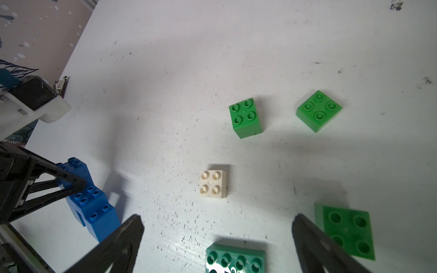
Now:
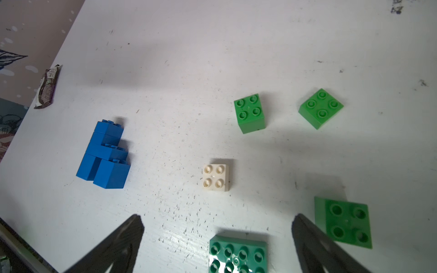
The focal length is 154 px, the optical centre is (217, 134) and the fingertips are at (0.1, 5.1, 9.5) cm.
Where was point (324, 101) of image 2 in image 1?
[321, 103]
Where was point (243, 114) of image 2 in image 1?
[238, 119]
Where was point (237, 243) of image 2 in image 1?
[234, 252]
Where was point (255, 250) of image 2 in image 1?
[252, 260]
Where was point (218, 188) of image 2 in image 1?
[215, 195]
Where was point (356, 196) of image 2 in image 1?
[359, 202]
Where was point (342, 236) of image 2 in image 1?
[342, 246]
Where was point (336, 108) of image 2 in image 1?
[334, 110]
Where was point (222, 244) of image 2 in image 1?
[219, 253]
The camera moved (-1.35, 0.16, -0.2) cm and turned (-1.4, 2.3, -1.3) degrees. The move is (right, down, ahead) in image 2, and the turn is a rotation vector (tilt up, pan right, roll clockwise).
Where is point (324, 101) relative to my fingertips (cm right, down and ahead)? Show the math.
Same point in image 1: (321, 103)
Lens distortion: small
With the camera's turn undone = (321, 103) rotated by (1.4, -2.3, 1.3) degrees = (313, 102)
Disparity in x = 313 − 324 = -11 px
Pixels from centre = 313 − 217 = 96 px
Depth = (focal length × move right − pixels from centre × move ahead) ÷ disparity = (154 × (-1.35) − 96 × (-0.2)) ÷ (-11) = (-207.9 − (-19.2)) ÷ (-11) = -188.7 ÷ (-11) = 17.2 cm
Right of the camera ≈ 12.0 cm
Down from the camera ≈ -3.4 cm
From the fingertips = (right, down, depth) − fingertips = (12.0, -3.4, 17.2) − (0.1, 5.1, 9.5) = (11.9, -8.5, 7.7) cm
Between the fingers? no
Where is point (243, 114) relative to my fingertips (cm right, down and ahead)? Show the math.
Same point in image 1: (238, 119)
Lens distortion: small
With the camera's turn undone = (238, 119) rotated by (1.4, -2.3, 1.3) degrees = (232, 116)
Disparity in x = 232 − 243 = -11 px
Pixels from centre = 232 − 217 = 15 px
Depth = (focal length × move right − pixels from centre × move ahead) ÷ disparity = (154 × (-1.35) − 15 × (-0.2)) ÷ (-11) = (-207.9 − (-3)) ÷ (-11) = -204.9 ÷ (-11) = 18.6 cm
Right of the camera = (x − centre x) × depth ÷ focal length = (243 − 217) × 18.6 ÷ 154 = 3.1 cm
Down from the camera = (y − centre y) × depth ÷ focal length = (114 − 134) × 18.6 ÷ 154 = -2.4 cm
From the fingertips = (right, down, depth) − fingertips = (3.1, -2.4, 18.6) − (0.1, 5.1, 9.5) = (3.0, -7.5, 9.1) cm
Between the fingers? no
